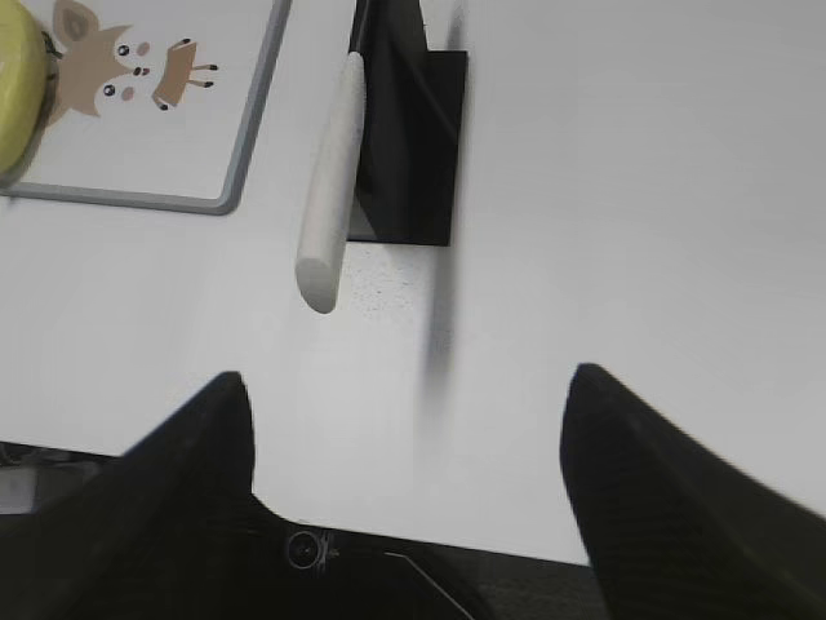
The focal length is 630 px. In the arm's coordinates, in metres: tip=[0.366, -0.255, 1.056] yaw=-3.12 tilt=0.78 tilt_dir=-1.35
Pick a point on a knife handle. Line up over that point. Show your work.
Knife handle: at (329, 181)
Spot straight below the gripper: (490, 478)
Gap right in the picture ≈ -0.059 m
Gap up in the picture ≈ 0.126 m
Picture right, in the arm's axes = (cos(yaw), sin(yaw)) = (cos(-3.12), sin(-3.12)) = (-1.000, -0.022)
Picture up, in the arm's axes = (-sin(yaw), cos(yaw)) = (0.022, -1.000)
Move = gap right · picture right + gap up · picture up = -0.059 · (-1.000, -0.022) + 0.126 · (0.022, -1.000) = (0.062, -0.125) m
Goal = tip + move = (0.366, -0.255) + (0.062, -0.125) = (0.428, -0.380) m
Length of the move = √(0.062² + (-0.125)²) = 0.140 m
Lined up to begin with (within 0.02 m)? 0.140 ≥ 0.02, so no
